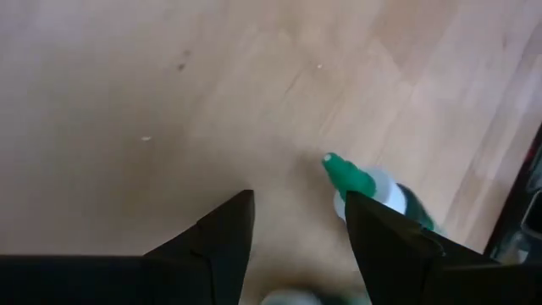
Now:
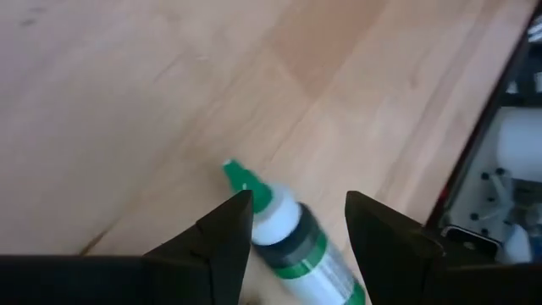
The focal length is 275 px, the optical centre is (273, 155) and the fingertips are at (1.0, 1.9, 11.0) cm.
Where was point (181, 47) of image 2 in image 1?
[302, 59]
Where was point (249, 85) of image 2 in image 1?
[360, 81]
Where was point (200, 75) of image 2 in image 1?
[320, 83]
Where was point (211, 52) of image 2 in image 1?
[326, 56]
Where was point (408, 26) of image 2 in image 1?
out of view
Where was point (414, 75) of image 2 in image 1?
[506, 34]
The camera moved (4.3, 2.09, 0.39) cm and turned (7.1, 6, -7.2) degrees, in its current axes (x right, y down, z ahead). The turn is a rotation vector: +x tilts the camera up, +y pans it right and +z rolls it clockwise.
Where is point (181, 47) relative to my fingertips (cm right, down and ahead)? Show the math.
Match in image 1: (302, 59)
Lens distortion: small
Corrected for the turn = (302, 59) rotated by (-7.1, -6, 7.2) degrees = (282, 99)
Parallax in x = 282 - 181 = 101 px
Pixels from centre = 282 - 273 = 9 px
Depth = (focal length * move right - pixels from centre * move ahead) / parallax = (275 * 4.3 - 9 * 0.39) / 101 = (1182.5 - 3.51) / 101 = 1178.99 / 101 = 11.7 cm
Right of the camera = (x - centre x) * depth / focal length = (181 - 273) * 11.7 / 275 = -3.9 cm
Down from the camera = (y - centre y) * depth / focal length = (47 - 155) * 11.7 / 275 = -4.6 cm
From the fingertips = (right, down, depth) - fingertips = (-3.9, -4.6, 11.7) - (1.0, 1.9, 11.0) = (-4.9, -6.5, 0.7) cm
Is that point where the fingertips would close? no
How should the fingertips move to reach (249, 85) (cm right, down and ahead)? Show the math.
Match in image 1: (360, 81)
Lens distortion: small
Corrected for the turn = (360, 81) rotated by (-7.1, -6, 7.2) degrees = (334, 127)
Parallax in x = 334 - 249 = 85 px
Pixels from centre = 334 - 273 = 61 px
Depth = (focal length * move right - pixels from centre * move ahead) / parallax = (275 * 4.3 - 61 * 0.39) / 85 = (1182.5 - 23.79) / 85 = 1158.71 / 85 = 13.6 cm
Right of the camera = (x - centre x) * depth / focal length = (249 - 273) * 13.6 / 275 = -1.2 cm
Down from the camera = (y - centre y) * depth / focal length = (85 - 155) * 13.6 / 275 = -3.5 cm
From the fingertips = (right, down, depth) - fingertips = (-1.2, -3.5, 13.6) - (1.0, 1.9, 11.0) = (-2.2, -5.4, 2.6) cm
Is that point where the fingertips would close? no
